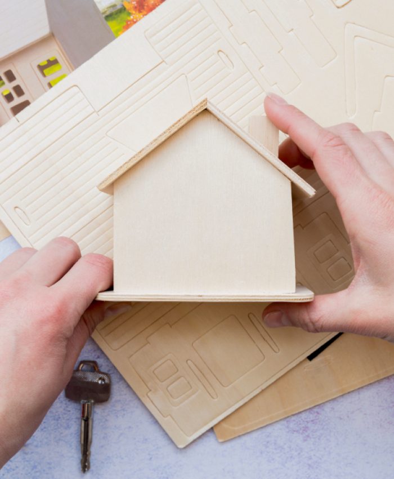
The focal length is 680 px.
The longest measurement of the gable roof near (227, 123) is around 96 mm.
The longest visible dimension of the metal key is 68 mm.
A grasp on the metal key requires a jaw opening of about 26 mm.
